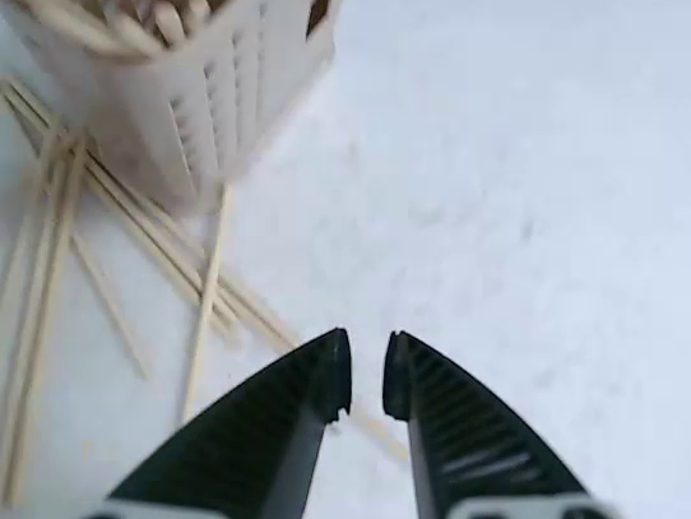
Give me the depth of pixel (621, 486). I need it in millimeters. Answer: It's 318 mm away.
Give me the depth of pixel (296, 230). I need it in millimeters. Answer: It's 332 mm away.
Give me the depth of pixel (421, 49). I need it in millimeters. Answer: It's 368 mm away.
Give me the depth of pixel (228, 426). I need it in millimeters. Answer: It's 101 mm away.
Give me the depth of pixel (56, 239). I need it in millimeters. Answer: It's 318 mm away.
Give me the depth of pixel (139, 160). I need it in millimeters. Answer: It's 280 mm away.
